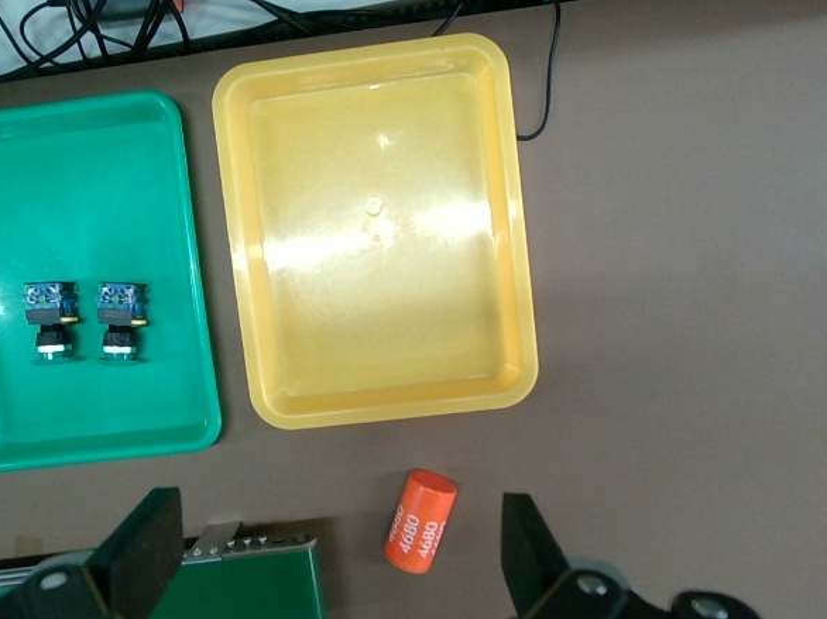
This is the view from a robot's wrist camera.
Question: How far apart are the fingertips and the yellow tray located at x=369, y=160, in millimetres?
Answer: 399mm away.

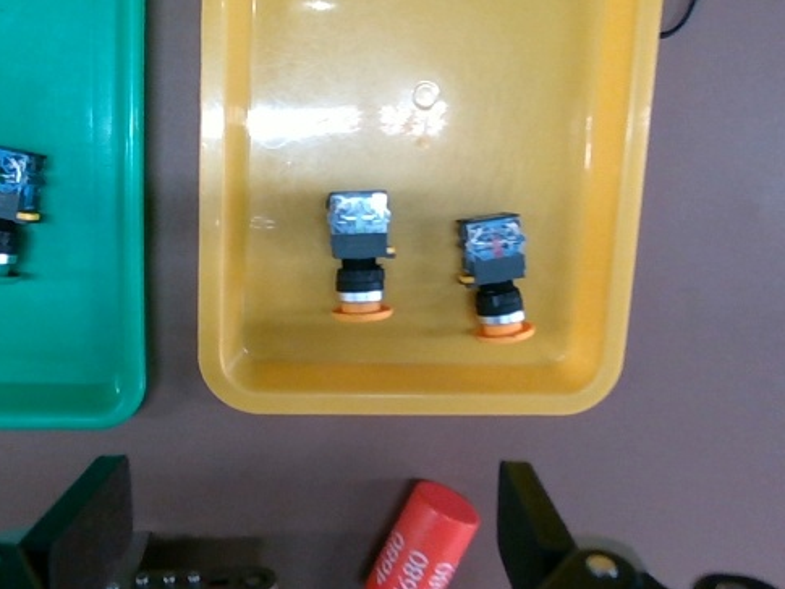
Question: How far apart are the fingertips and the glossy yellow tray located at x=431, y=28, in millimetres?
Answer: 297mm away.

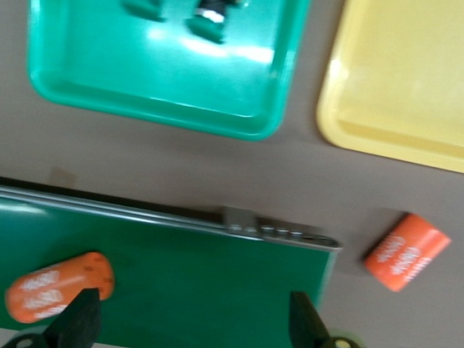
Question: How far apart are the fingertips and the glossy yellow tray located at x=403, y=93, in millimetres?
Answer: 304mm away.

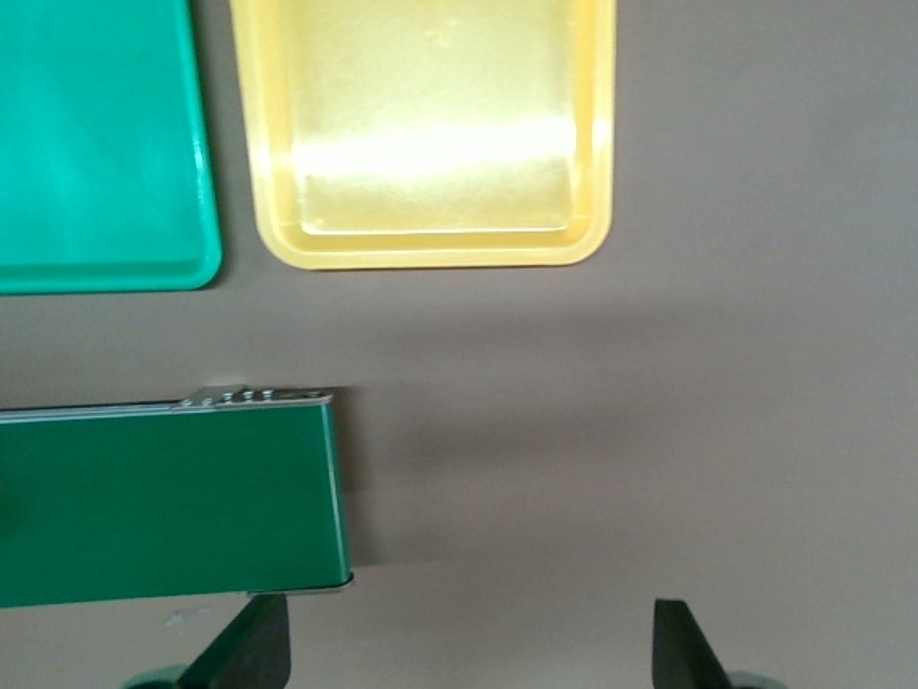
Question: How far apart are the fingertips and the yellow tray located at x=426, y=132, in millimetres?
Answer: 406mm away.

